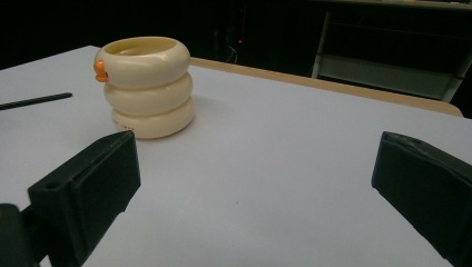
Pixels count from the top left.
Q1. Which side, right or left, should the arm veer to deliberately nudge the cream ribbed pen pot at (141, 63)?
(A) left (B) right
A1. A

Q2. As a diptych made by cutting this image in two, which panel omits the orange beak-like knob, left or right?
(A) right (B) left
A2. A

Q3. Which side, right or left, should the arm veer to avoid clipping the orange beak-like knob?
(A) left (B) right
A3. B

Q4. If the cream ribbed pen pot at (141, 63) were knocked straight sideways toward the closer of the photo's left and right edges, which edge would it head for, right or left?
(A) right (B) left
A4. B

